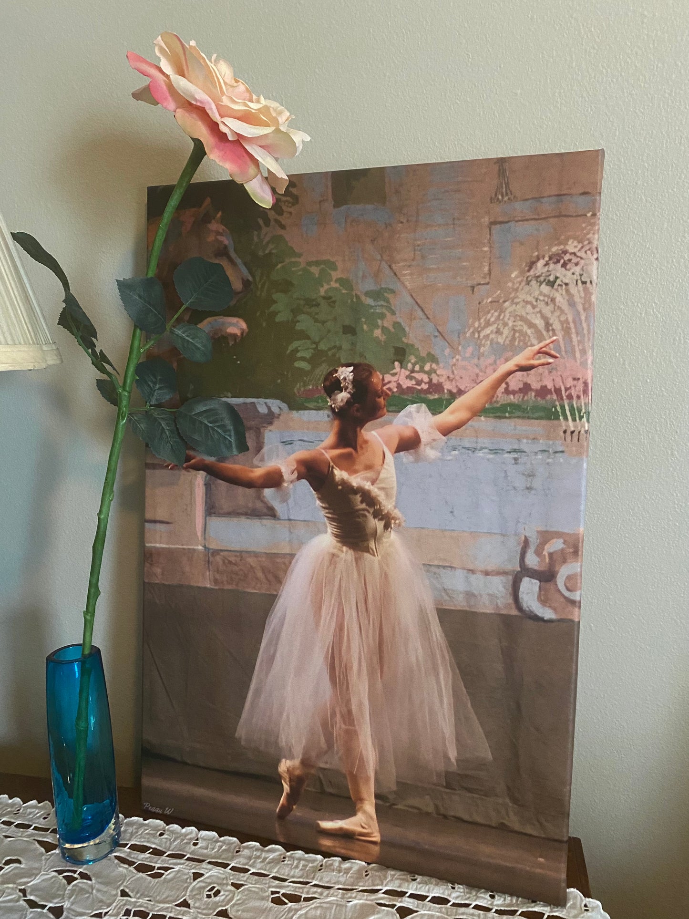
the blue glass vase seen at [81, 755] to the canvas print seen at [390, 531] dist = 0.335 m.
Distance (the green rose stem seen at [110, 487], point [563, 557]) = 0.395 m.
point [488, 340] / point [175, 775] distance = 0.506 m.
